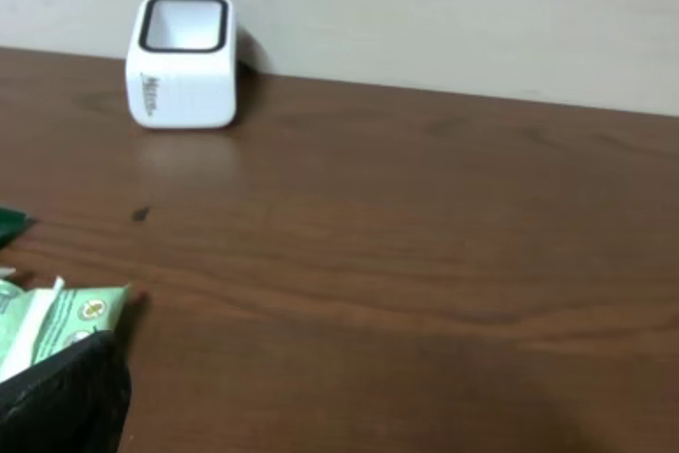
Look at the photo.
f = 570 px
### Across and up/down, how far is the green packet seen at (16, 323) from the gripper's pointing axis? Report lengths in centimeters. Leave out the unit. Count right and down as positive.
-18.5, 10.7

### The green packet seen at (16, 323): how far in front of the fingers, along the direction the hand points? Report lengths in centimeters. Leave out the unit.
14.1

